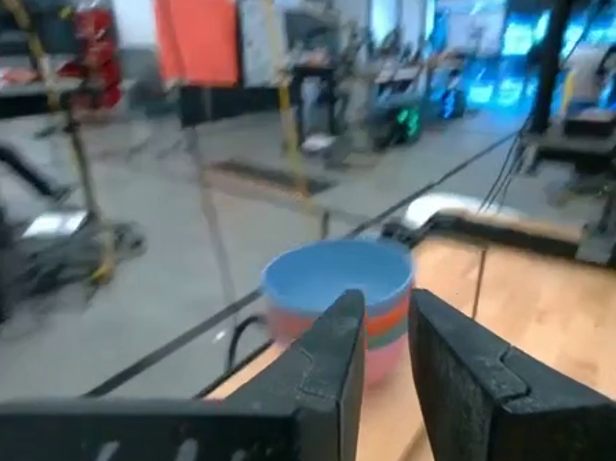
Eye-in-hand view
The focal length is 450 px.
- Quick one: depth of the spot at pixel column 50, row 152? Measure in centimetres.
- Somewhere near 367.5 cm.
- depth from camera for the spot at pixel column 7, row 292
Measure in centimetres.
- Around 227.8 cm.
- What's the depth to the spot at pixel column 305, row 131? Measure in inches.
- Estimated at 188.4 in.
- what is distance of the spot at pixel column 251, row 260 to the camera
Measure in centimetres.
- About 258.3 cm.
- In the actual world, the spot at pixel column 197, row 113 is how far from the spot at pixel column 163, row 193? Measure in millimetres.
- approx 1835 mm
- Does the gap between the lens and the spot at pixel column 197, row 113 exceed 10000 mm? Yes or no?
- no
